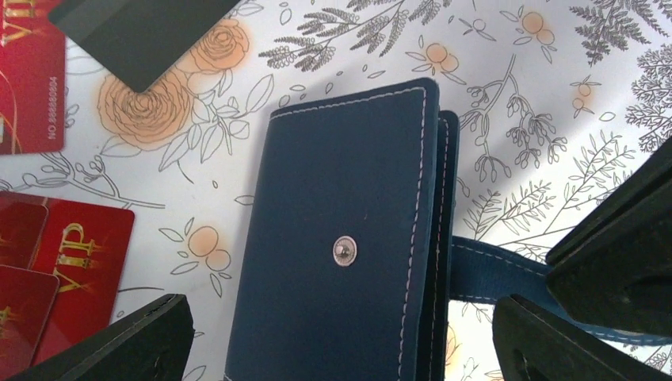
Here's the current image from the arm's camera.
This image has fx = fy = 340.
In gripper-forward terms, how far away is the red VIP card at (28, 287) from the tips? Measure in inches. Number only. 1.1
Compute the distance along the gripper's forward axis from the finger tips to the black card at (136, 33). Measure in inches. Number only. 3.6
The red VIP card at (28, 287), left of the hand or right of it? left
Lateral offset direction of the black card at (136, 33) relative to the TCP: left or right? left
